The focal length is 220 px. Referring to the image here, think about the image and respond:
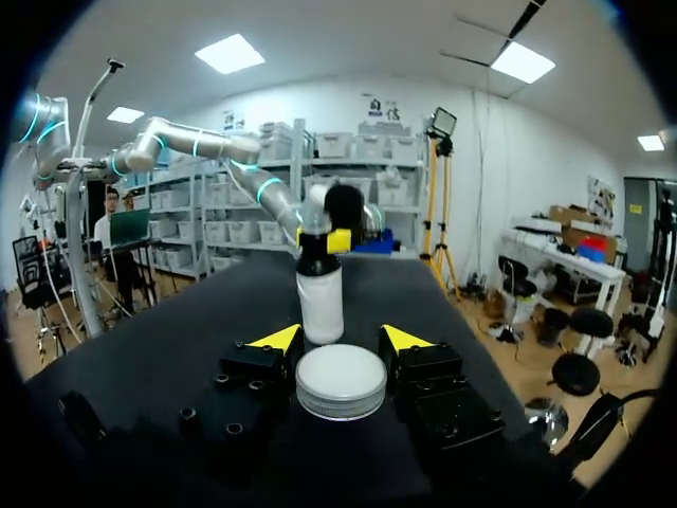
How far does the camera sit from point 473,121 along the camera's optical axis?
1964 millimetres

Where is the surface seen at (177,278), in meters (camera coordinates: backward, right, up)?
(-2.297, -2.178, -0.349)

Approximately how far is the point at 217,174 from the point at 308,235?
255.0 cm

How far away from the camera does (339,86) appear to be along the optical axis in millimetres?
2122

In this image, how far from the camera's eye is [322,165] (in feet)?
7.44

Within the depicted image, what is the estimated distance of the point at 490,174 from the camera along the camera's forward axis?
207.1 cm

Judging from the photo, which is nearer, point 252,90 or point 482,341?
point 482,341

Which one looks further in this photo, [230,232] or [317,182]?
[230,232]

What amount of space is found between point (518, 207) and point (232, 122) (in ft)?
12.58

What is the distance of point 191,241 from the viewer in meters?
2.08

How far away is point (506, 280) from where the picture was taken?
1326 millimetres

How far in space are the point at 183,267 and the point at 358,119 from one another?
2733 mm

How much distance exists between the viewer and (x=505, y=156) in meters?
1.98

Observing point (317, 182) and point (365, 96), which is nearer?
point (317, 182)

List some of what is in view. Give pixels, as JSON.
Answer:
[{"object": "cap", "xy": [341, 382]}]

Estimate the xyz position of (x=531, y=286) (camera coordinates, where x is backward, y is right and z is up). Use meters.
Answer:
(-1.229, 1.412, -0.258)

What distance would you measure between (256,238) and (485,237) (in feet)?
8.41

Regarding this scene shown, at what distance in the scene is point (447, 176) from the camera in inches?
73.04
